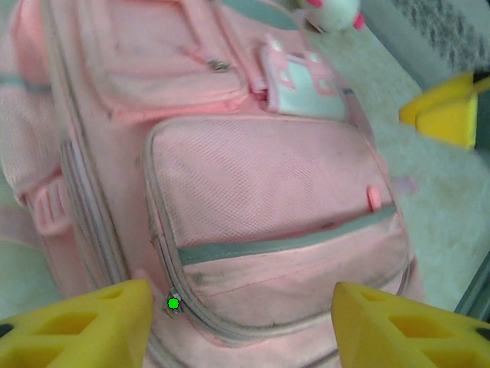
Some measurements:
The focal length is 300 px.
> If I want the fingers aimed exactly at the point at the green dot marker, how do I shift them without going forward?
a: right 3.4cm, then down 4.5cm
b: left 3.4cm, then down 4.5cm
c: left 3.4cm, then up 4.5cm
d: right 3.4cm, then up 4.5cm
b
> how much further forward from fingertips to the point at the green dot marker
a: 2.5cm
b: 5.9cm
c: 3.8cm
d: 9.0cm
c
